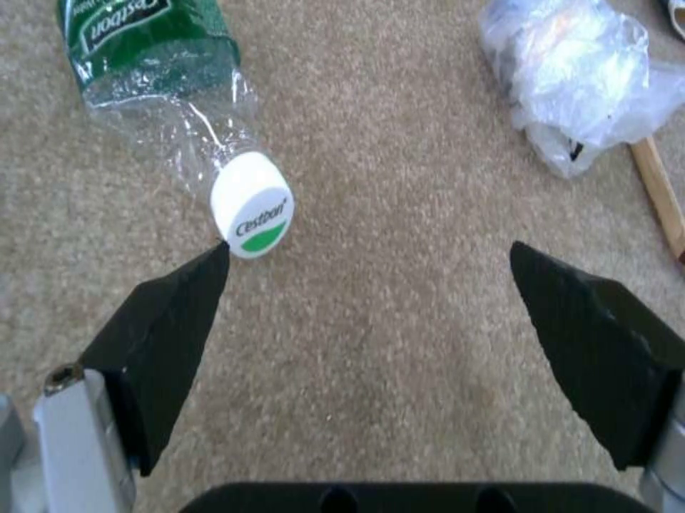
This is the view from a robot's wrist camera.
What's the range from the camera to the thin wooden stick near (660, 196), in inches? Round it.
Somewhere near 10in.

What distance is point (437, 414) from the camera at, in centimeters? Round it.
Looks like 15cm.

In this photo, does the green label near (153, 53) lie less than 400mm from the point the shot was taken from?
yes

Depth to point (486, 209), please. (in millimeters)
I'd estimate 219mm.

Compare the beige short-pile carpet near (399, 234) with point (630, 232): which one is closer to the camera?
I'd say the beige short-pile carpet near (399, 234).

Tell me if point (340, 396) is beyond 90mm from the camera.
yes

